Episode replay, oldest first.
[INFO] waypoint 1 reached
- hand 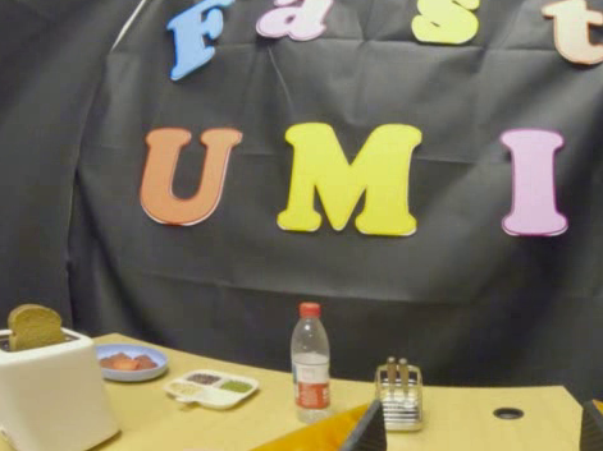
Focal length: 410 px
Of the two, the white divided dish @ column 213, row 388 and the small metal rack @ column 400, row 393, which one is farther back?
the white divided dish
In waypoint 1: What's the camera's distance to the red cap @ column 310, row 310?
666 mm
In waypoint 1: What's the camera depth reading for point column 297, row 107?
1111 mm
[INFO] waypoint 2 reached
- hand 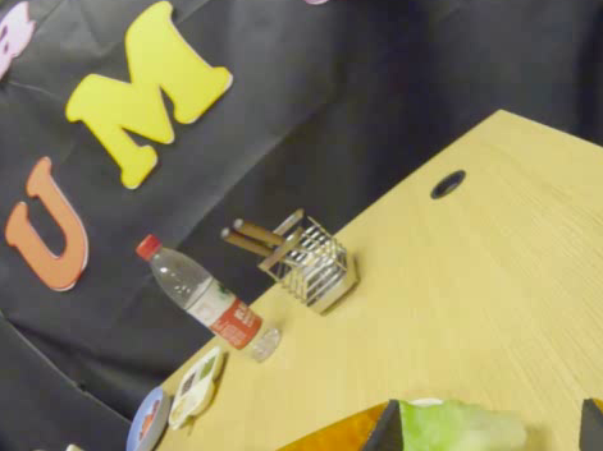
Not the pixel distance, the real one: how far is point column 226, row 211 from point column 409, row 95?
471 mm
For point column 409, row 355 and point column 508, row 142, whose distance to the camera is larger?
point column 508, row 142
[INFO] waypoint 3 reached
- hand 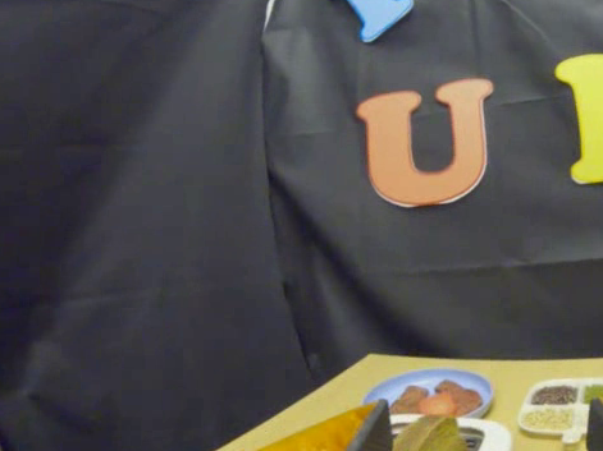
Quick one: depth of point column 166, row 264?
858 mm
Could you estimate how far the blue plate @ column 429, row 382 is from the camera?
629 mm
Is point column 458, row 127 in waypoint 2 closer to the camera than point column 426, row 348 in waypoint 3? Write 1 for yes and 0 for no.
1
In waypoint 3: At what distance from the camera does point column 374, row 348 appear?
961 mm
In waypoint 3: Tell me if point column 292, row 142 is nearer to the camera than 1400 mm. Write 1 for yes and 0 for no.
1
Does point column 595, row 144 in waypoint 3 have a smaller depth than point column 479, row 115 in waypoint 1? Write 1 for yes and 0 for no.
1
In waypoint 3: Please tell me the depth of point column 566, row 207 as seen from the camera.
692 mm
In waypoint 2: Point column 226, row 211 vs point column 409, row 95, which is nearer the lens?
point column 409, row 95
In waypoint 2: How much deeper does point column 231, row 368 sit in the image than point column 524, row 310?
374 mm
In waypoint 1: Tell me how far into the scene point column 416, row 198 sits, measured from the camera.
993 mm
